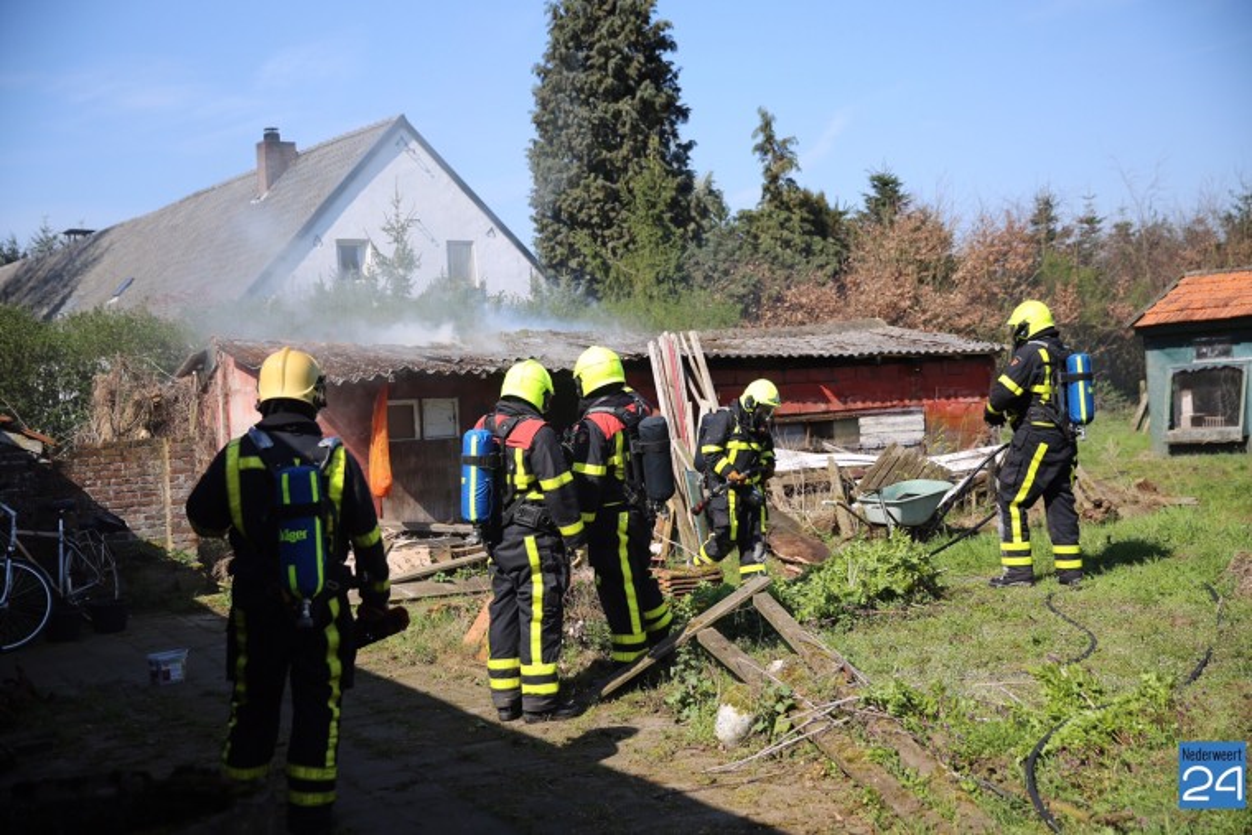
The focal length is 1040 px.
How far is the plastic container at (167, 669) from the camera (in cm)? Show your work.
Endpoints: (147, 667), (186, 667)
Real size ≈ 28.9 cm
Size in pixels = 186 − 147 = 39 px
Depth = focal length × real size / size in pixels = 1040 × 28.9 / 39 = 770.7 cm
